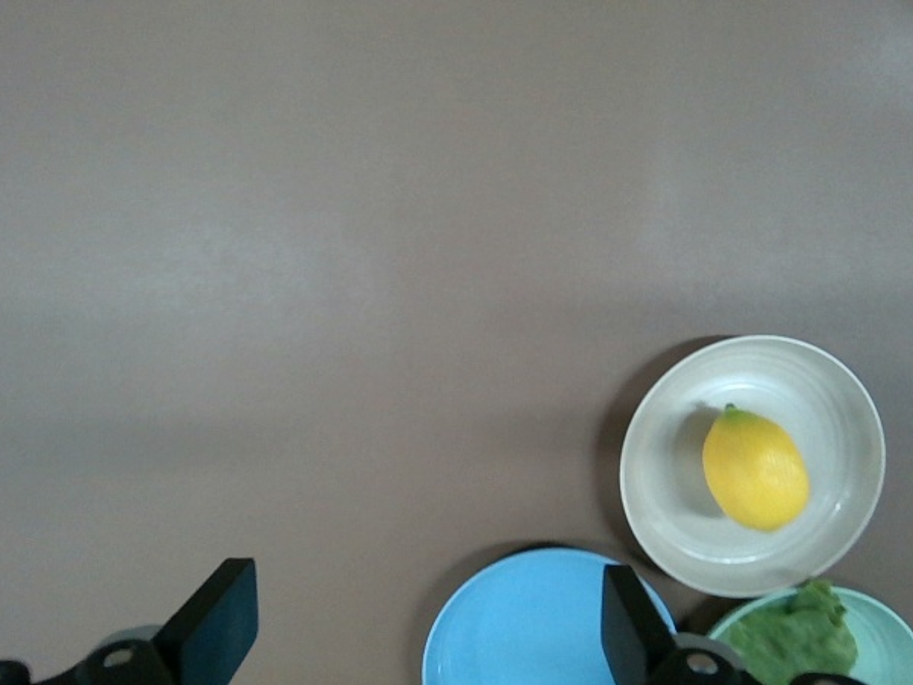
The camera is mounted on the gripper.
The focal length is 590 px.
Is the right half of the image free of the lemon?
no
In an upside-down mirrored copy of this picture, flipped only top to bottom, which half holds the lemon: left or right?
right
